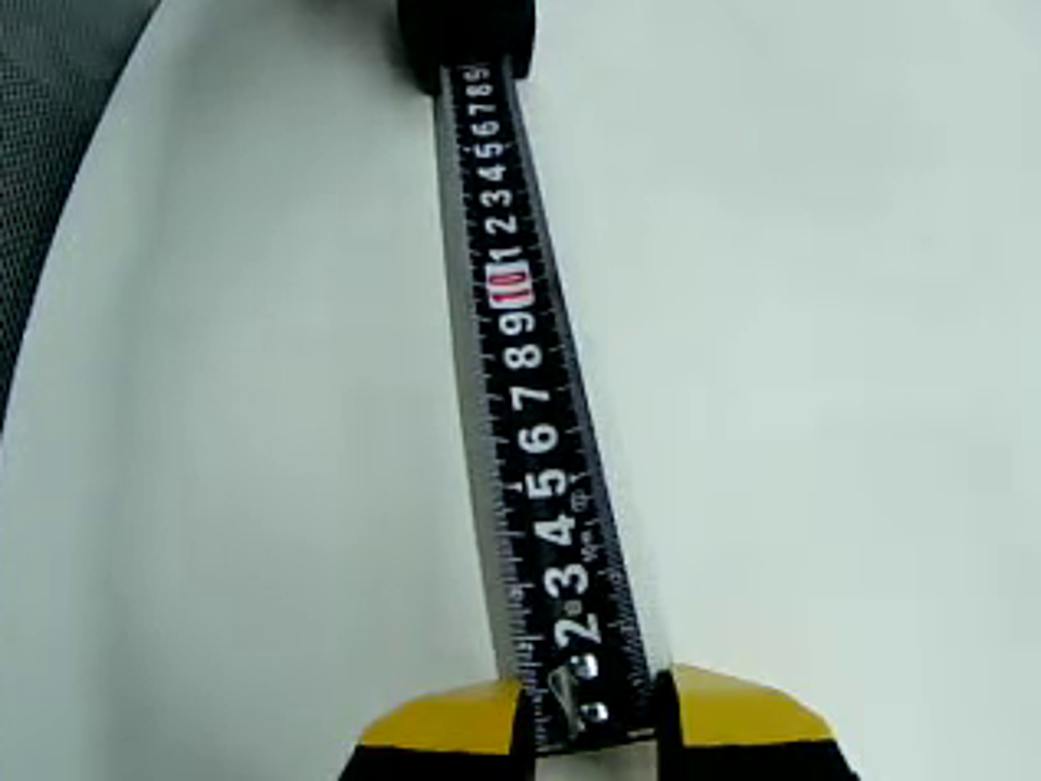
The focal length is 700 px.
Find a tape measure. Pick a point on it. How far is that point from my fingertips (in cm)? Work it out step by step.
Where the fingertips would meet: at (596, 672), depth ~ 12.5 cm
Tape measure: at (543, 513), depth ~ 13.6 cm
Forward = object depth - fingertip depth = 13.6 - 12.5 = 1.1 cm
Right of the fingertips ~ -1.0 cm
Down from the fingertips ~ -3.0 cm
Distance = sqrt(forward**2 + right**2 + down**2) = sqrt(1.1**2 + (-1.0)**2 + (-3.0)**2) = 3.3 cm
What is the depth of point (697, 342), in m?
0.17
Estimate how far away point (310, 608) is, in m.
0.13
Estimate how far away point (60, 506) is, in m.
0.15
